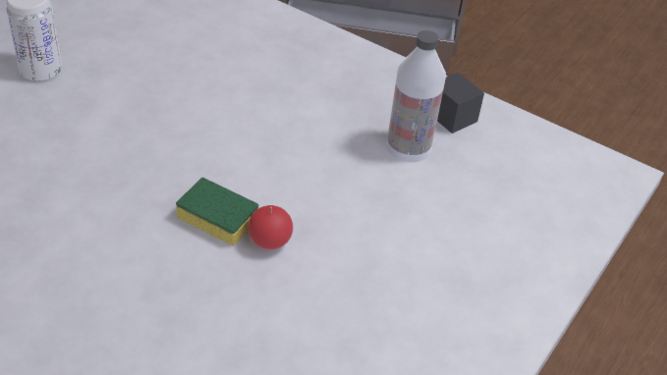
* **the bottle @ column 416, row 101 distance from the box @ column 459, row 103:** 0.12m
* **measured distance the sponge @ column 216, row 210 to the jar @ column 33, row 33:** 0.43m
* **camera depth of the bottle @ column 416, row 101:** 1.30m
